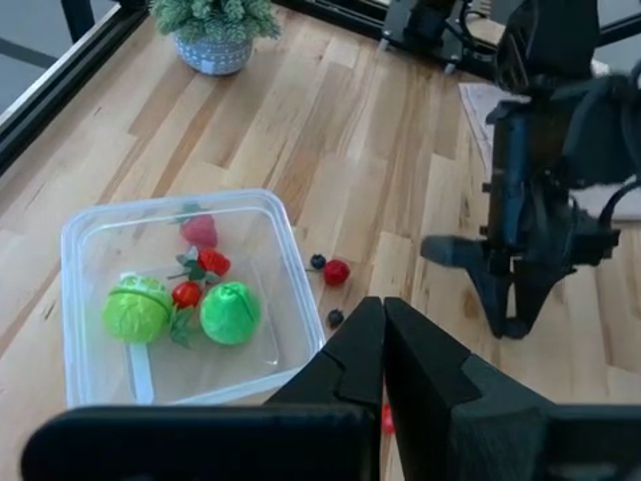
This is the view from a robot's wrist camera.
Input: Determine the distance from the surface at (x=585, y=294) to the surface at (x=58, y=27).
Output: 200.2 centimeters.
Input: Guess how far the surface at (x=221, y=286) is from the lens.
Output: 36.8 centimeters.
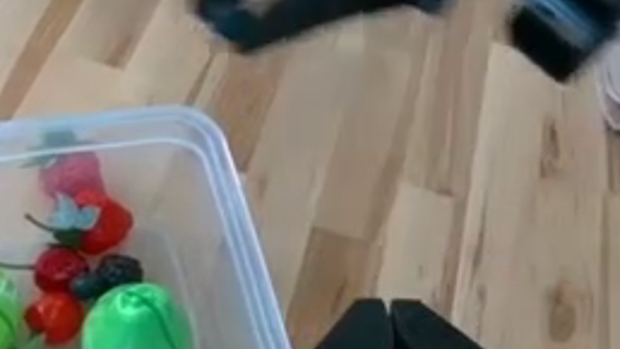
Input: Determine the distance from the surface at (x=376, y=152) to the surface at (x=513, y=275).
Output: 11.3 centimeters.
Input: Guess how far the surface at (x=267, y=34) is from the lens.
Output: 26.8 centimeters.
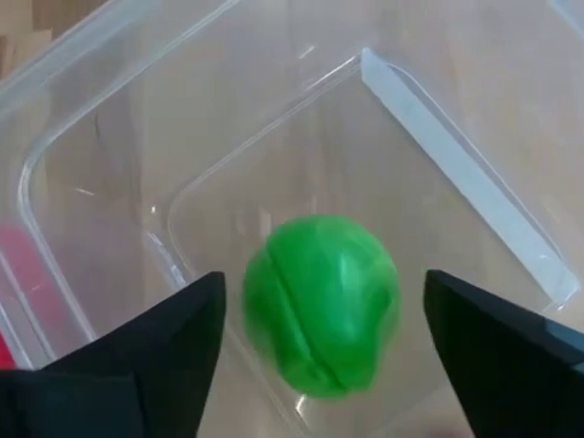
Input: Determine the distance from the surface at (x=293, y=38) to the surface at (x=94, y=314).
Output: 14.4 centimeters.
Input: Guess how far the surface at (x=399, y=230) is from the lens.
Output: 15.4 centimeters.
